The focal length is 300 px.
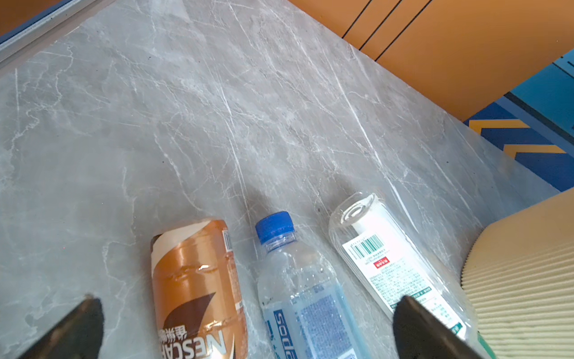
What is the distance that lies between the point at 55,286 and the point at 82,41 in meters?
0.224

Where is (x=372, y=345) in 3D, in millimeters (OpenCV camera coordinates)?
(75, 140, 308)

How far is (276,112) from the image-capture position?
0.372 meters

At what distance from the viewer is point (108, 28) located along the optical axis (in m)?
0.301

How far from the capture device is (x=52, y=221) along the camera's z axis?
0.211m

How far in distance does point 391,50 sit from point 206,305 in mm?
507

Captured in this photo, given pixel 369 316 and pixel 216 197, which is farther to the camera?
pixel 369 316

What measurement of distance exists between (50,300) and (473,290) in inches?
16.23

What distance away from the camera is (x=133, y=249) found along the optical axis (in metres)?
0.233

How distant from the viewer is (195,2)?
1.267 ft

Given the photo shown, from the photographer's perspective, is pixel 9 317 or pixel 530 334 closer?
pixel 9 317

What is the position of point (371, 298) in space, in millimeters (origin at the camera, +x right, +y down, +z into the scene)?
(81, 108, 329)

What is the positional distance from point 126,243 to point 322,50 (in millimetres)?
394

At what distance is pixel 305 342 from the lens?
0.728 ft

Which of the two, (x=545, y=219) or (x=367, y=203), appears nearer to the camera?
(x=367, y=203)

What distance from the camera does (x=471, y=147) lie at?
1.850 ft

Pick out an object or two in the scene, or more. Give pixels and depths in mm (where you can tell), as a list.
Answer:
- blue-capped soda water bottle [310,322]
- brown coffee bottle [198,298]: 190 mm

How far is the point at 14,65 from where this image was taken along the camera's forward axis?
237 mm
